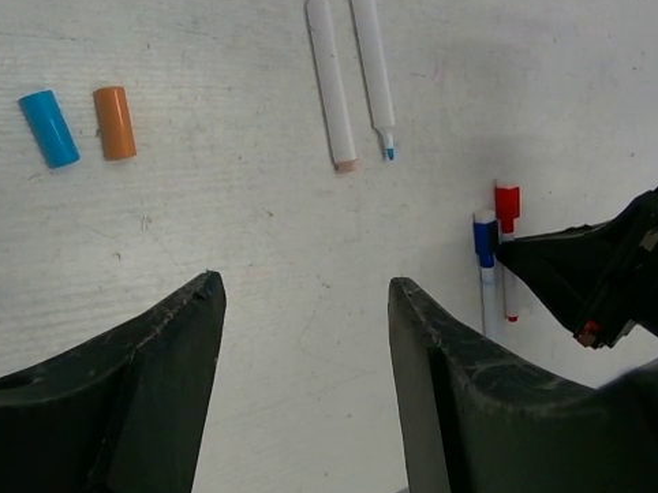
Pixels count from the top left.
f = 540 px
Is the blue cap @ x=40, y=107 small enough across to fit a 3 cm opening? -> yep
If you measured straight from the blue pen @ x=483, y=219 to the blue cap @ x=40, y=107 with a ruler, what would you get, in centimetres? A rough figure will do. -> about 28 cm
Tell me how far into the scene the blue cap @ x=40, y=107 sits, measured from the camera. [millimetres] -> about 213 mm
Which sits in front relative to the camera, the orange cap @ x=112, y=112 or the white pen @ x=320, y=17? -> the orange cap
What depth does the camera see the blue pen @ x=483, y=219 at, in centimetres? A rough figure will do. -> about 38 cm
